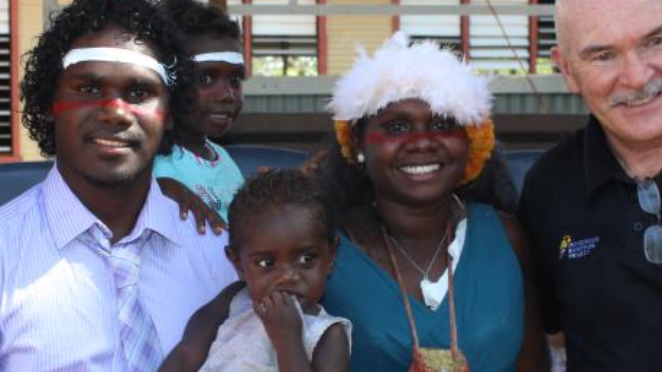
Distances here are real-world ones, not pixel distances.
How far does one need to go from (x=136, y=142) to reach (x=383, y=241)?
33.5 inches

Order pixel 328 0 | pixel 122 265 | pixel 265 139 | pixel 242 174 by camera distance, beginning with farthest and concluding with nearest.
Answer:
1. pixel 328 0
2. pixel 265 139
3. pixel 242 174
4. pixel 122 265

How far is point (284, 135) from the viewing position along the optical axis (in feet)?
25.4

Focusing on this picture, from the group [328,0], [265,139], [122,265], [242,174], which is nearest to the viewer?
[122,265]

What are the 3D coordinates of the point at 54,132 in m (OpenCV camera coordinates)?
(-0.74, -0.14, 3.04)

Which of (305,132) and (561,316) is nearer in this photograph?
(561,316)

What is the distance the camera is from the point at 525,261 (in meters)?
3.30

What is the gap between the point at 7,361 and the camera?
2572mm

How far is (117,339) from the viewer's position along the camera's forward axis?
106 inches

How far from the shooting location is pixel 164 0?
11.7ft

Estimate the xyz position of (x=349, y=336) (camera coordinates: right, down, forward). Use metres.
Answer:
(0.05, 0.39, 2.95)

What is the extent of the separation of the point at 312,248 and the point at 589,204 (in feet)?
2.44

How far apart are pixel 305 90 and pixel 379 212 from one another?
16.6 feet

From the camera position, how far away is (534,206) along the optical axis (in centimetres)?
330

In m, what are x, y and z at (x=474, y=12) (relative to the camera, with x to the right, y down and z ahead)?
(1.07, -1.29, 8.68)

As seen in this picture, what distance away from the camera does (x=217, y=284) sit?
307 cm

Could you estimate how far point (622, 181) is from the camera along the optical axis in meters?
3.05

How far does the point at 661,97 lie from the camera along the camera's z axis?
2972mm

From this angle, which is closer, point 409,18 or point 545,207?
point 545,207

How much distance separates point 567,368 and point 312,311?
2.47 feet

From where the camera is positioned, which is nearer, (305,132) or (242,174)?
(242,174)

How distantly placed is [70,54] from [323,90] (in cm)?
559

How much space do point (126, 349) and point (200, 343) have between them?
0.18 meters
